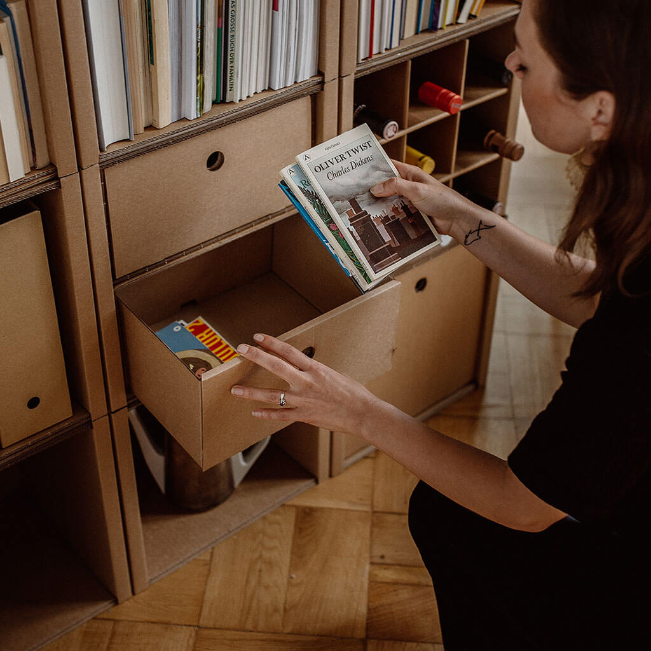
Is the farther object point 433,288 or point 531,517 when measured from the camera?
point 433,288

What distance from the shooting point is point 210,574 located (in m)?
1.62

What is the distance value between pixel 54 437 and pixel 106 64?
0.57 meters

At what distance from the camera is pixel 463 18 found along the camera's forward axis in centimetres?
147

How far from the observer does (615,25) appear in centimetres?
84

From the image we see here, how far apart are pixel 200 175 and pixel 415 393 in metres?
0.87

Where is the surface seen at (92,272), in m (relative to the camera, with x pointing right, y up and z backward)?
(-0.32, 0.07, -1.16)

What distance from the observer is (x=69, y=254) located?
3.68ft

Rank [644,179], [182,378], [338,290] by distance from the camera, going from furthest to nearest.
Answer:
[338,290] > [182,378] > [644,179]

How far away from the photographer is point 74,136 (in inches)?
40.9

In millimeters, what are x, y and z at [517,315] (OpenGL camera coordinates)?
(518, 27, -2307)

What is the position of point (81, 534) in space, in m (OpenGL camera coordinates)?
(-0.45, -0.39, -1.59)

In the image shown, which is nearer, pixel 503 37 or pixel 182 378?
pixel 182 378

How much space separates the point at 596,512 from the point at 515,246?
509 mm

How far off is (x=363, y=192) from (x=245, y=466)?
0.75 m

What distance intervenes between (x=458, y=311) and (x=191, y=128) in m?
0.88

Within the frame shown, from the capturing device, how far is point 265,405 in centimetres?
125

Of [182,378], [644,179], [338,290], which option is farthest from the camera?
[338,290]

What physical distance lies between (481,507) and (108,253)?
0.60 metres

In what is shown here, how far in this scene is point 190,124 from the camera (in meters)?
1.16

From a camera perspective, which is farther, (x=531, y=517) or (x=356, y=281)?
(x=356, y=281)

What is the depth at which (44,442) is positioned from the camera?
1.28 meters

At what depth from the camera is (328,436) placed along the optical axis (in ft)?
5.74
